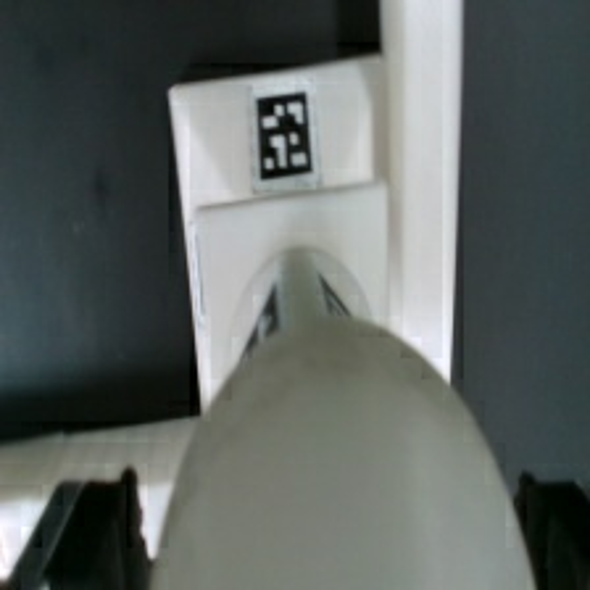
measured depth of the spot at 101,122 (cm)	17.1
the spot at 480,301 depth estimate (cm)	19.9
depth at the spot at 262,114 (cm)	16.1
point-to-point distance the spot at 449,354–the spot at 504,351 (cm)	5.4
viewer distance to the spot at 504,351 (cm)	20.5
